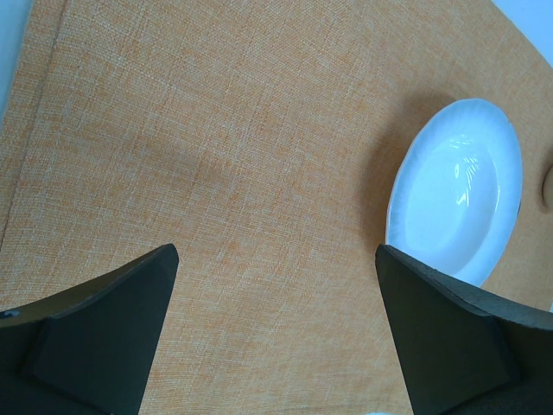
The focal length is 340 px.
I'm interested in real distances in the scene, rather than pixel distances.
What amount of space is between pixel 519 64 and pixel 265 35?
1.057 ft

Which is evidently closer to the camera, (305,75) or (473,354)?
(473,354)

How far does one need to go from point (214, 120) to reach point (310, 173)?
0.085 meters

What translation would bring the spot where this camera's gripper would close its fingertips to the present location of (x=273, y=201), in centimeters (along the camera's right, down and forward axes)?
(-0.2, -2.6, 10.6)

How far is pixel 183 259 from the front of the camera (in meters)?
0.230

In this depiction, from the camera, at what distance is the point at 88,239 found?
0.199m

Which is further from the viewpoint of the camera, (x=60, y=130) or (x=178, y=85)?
(x=178, y=85)

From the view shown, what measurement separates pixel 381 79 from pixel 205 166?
0.553 feet

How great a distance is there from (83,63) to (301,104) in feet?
0.462

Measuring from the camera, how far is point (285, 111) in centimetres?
24.6

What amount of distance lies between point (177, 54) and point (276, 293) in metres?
0.185

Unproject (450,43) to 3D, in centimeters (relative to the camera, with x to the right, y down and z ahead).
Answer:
(16.3, -16.0, 31.7)

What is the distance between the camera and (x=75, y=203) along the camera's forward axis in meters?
0.192

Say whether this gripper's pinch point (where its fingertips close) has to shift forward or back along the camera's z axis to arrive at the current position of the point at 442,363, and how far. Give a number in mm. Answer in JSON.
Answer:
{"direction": "back", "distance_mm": 60}

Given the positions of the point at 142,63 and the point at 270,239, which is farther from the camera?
the point at 270,239

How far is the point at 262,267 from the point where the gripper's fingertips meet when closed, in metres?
0.115

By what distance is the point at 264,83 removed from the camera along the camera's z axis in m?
0.234

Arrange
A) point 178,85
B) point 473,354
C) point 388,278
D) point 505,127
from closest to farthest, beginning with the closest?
point 473,354, point 388,278, point 178,85, point 505,127

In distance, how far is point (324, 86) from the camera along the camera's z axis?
258 mm

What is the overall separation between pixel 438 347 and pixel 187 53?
20.2 centimetres

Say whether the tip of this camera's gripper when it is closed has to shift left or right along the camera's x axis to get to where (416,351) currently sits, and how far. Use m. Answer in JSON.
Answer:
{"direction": "right", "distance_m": 0.046}

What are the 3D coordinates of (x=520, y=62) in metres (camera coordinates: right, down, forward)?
(0.274, -0.170, 0.379)

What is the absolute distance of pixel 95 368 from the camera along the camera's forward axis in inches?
3.38

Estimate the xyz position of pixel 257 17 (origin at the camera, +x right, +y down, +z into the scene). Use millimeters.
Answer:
(-14, -129, 223)

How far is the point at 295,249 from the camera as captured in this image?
273mm

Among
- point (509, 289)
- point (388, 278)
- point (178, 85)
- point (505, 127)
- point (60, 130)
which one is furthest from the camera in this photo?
point (509, 289)

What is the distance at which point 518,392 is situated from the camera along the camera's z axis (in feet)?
0.209
